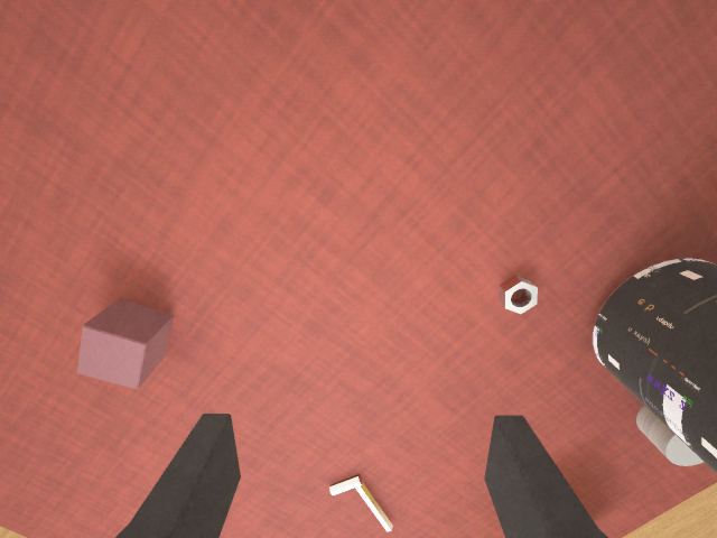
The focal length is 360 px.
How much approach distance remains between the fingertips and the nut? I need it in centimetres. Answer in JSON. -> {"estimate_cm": 9.7}
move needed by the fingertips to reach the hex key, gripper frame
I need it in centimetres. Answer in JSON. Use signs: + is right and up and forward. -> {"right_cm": 0.2, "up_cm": -14.3, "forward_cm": 9.6}
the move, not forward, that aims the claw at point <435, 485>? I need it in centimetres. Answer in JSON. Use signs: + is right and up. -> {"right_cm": 4.9, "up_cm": -14.3}
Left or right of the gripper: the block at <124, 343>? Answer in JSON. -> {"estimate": "left"}
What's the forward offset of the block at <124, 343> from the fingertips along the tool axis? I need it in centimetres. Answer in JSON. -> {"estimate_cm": 6.8}
